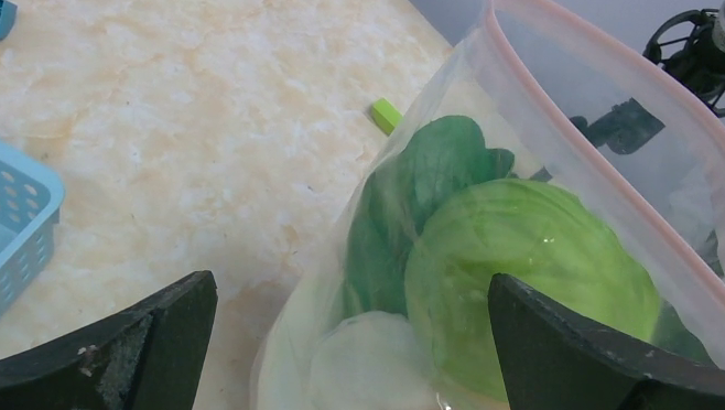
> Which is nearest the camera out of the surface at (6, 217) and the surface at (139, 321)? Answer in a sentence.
I'd say the surface at (139, 321).
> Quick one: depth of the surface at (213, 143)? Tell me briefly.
Roughly 44.1 cm from the viewpoint.
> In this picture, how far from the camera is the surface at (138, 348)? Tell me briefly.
Looks like 9.4 cm.
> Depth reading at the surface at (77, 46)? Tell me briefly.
42.7 cm.
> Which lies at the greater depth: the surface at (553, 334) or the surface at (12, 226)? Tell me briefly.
the surface at (12, 226)
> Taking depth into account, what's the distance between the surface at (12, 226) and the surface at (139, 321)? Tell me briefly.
About 29.2 cm apart.
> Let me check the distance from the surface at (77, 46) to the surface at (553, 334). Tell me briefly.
~47.5 cm
